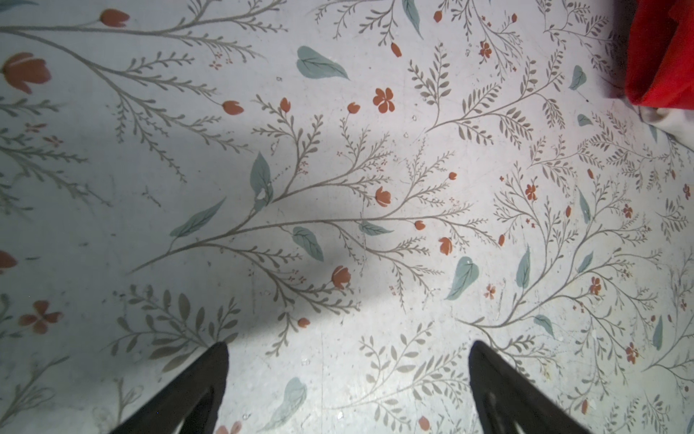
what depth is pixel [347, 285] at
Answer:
14.3 centimeters.
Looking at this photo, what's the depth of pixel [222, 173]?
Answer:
12.6 centimeters.
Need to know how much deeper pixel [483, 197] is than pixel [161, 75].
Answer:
6.3 centimeters.
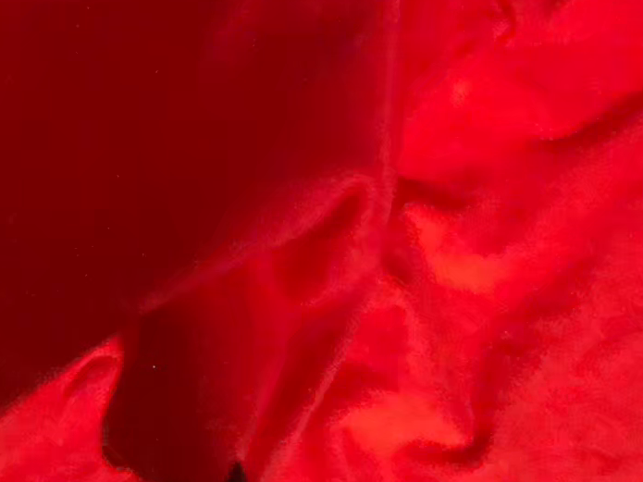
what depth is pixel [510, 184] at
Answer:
19.4 centimeters.
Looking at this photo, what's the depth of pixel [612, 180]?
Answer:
20.9 centimeters.
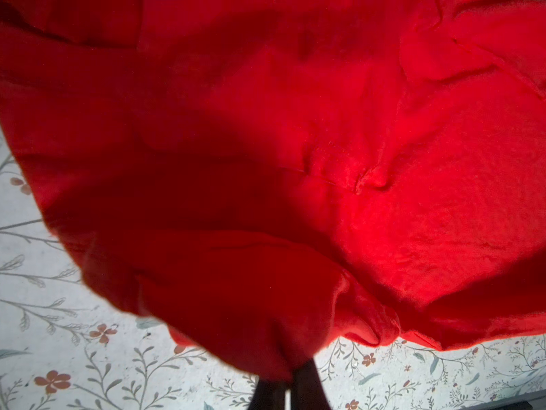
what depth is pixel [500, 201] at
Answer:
23.1 centimeters.
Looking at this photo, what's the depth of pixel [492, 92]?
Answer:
18.8 centimeters.
